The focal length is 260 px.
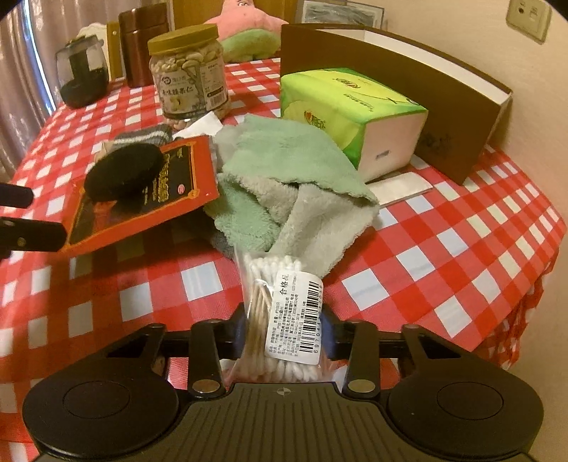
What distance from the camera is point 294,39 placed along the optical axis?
31.5 centimetres

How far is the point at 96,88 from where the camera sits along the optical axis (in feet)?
1.29

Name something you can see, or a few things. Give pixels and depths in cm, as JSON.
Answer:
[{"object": "cotton swab packet", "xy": [284, 316], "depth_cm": 12.9}, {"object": "cashew jar", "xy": [188, 76], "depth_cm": 25.6}]

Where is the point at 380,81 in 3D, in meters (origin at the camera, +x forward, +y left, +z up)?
(0.265, -0.120, 0.203)

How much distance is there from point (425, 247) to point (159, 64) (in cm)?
35.6

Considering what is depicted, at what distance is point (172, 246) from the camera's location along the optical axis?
0.21m

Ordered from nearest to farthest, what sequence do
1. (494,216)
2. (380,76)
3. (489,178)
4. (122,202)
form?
(122,202) → (494,216) → (380,76) → (489,178)

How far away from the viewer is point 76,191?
20.7cm

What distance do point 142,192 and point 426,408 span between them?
0.22 meters

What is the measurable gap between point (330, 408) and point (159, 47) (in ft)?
1.16

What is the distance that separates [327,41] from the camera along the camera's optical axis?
280 millimetres

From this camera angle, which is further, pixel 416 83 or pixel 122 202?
pixel 416 83

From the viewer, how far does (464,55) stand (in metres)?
0.33

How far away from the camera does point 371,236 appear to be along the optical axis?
216 mm

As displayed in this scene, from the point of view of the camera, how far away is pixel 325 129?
232mm

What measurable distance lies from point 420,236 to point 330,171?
0.336 ft

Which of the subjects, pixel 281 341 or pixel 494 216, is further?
pixel 494 216

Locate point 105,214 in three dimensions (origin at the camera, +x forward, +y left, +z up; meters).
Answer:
(0.179, 0.144, 0.026)
